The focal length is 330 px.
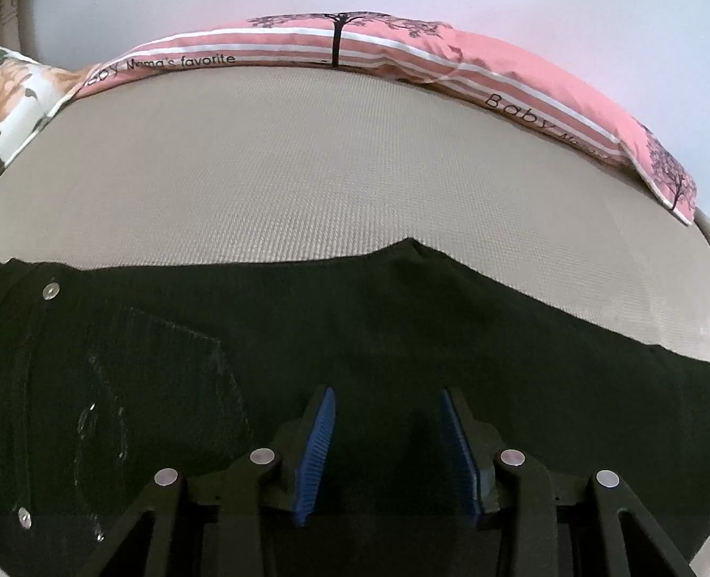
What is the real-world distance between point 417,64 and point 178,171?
268 millimetres

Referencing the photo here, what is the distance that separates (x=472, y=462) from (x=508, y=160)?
0.988 ft

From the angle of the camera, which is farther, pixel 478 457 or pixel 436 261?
pixel 436 261

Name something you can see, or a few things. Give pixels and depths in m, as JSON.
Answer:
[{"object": "pink striped pillow", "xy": [383, 47], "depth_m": 0.287}, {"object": "beige textured mattress", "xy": [303, 181], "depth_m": 0.219}]

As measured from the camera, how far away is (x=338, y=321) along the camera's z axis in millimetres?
157

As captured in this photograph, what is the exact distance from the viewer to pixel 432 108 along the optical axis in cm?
31.0

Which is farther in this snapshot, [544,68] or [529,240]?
[544,68]

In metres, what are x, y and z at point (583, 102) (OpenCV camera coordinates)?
(0.273, -0.238, 0.288)

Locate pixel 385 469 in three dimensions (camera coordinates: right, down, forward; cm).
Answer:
(1.2, 7.7, 12.5)

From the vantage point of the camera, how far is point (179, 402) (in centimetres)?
12.3

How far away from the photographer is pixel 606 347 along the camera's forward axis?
0.181 metres

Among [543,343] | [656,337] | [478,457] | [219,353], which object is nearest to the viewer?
[478,457]

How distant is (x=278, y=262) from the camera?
0.167 metres

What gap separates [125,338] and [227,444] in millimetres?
72

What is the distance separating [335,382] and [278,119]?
0.752ft

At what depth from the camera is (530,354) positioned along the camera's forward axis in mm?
168

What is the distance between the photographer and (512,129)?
32.7 cm

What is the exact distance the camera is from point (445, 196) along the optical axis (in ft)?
0.769
